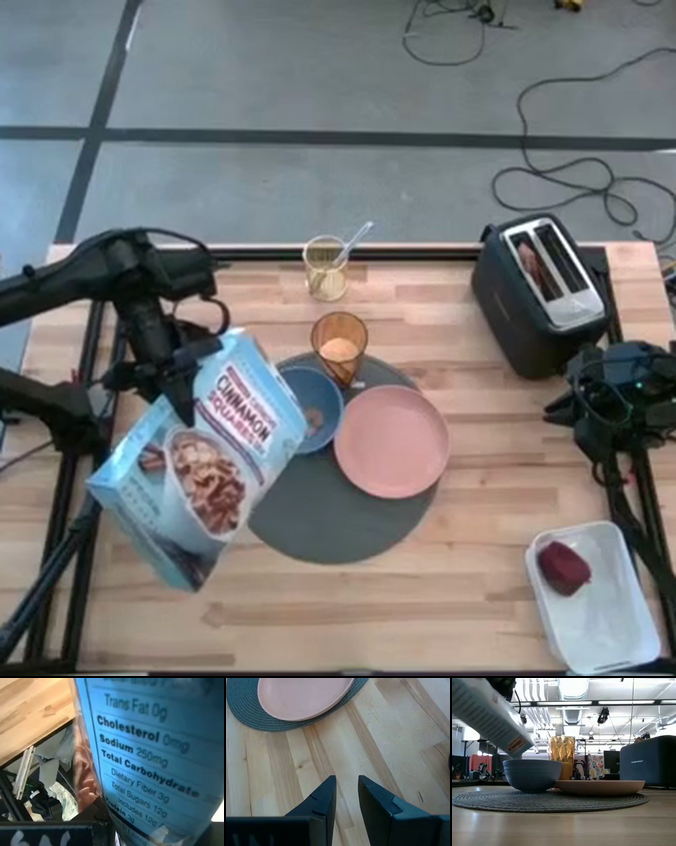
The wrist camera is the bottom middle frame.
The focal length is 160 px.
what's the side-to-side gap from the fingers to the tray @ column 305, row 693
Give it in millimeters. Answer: 65 left
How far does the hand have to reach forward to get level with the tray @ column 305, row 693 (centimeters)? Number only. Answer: 21.1
